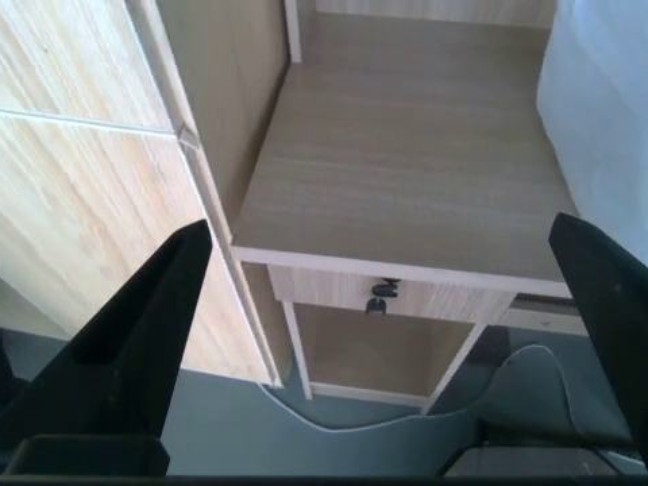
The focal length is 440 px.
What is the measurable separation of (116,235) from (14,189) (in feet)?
0.39

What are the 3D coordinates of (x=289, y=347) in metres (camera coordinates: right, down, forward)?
(-0.080, 0.238, 1.010)

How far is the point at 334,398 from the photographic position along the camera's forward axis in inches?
41.01

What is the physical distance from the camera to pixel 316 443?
3.239ft

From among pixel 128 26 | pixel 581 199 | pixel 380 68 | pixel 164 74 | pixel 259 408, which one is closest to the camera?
pixel 128 26

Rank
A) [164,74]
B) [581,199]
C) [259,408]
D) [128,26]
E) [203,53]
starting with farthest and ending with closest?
[259,408], [581,199], [203,53], [164,74], [128,26]

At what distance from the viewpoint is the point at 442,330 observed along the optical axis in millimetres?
869

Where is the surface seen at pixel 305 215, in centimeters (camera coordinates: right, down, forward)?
(-2.1, -2.9, 47.8)

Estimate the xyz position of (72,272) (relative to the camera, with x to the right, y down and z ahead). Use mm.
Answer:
(-382, 44, 682)

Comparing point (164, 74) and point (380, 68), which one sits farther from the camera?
point (380, 68)

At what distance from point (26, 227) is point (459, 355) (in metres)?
0.64

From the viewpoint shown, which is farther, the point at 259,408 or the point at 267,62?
the point at 259,408

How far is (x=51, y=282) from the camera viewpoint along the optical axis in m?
0.73

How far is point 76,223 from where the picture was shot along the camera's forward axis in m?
0.56

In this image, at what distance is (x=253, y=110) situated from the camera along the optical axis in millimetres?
544

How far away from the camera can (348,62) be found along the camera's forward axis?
63.5cm

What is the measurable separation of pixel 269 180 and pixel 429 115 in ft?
0.74

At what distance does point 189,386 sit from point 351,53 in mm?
828

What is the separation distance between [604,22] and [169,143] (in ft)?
1.32

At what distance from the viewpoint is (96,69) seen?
354 mm

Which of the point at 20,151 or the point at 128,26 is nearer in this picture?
the point at 128,26

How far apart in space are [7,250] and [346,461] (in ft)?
2.48

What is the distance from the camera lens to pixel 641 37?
0.36 metres
